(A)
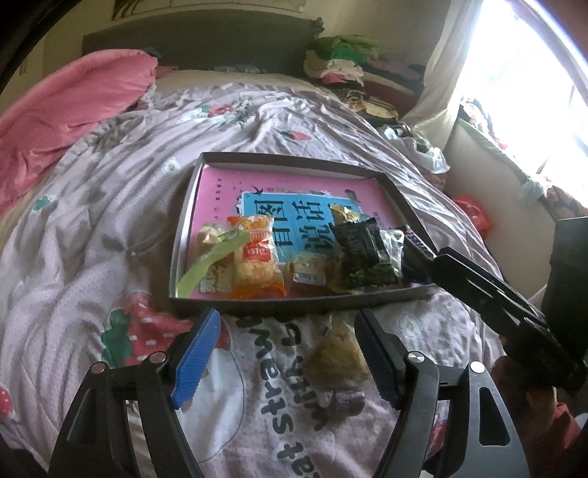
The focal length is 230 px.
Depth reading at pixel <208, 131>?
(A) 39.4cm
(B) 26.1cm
A
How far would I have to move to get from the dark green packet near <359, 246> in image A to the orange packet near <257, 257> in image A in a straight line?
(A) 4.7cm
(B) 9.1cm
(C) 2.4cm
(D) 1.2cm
B
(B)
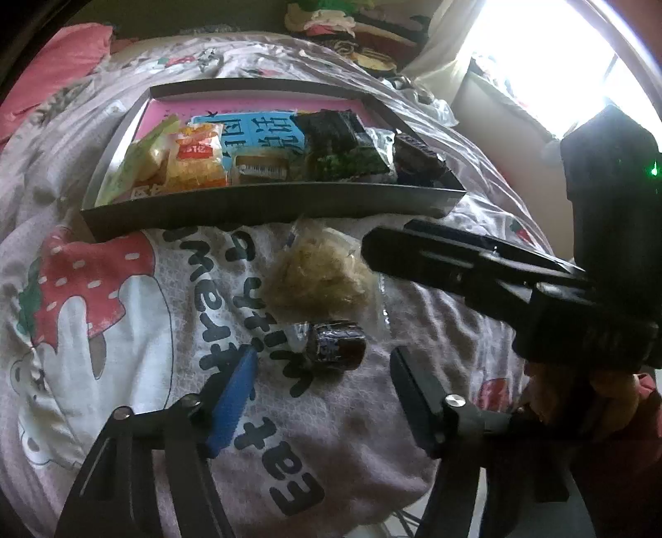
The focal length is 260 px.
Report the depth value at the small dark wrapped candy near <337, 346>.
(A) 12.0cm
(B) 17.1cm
A
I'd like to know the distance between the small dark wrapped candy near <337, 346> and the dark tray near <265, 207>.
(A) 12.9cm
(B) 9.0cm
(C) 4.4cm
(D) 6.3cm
B
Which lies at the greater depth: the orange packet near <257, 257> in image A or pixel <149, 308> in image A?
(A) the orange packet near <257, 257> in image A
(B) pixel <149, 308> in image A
A
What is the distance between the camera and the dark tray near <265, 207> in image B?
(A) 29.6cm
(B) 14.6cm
B
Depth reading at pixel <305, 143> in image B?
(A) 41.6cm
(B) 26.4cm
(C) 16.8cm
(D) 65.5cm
C
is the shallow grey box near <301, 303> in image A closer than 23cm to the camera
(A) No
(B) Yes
B
